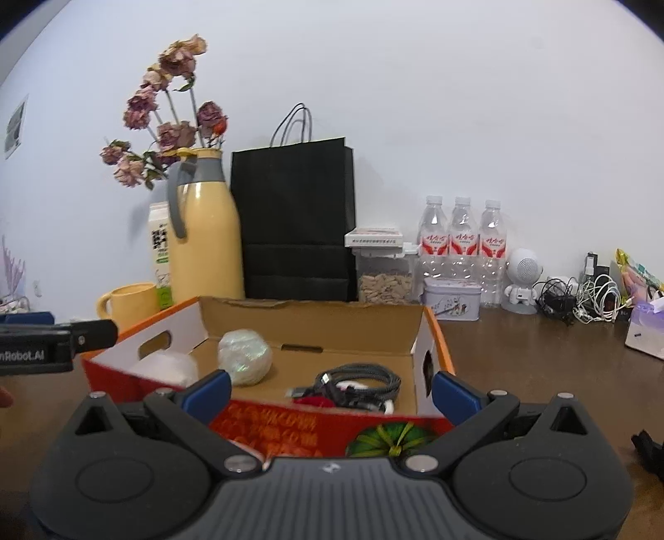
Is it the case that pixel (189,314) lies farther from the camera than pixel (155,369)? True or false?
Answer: True
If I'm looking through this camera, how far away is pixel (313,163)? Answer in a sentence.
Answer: The scene depth at pixel (313,163) is 53.2 cm.
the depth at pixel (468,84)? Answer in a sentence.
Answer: Relative to the camera, pixel (468,84) sits at a depth of 50.7 cm.
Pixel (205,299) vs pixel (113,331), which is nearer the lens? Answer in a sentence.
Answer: In this photo, of pixel (205,299) and pixel (113,331), the one closer to the camera is pixel (113,331).
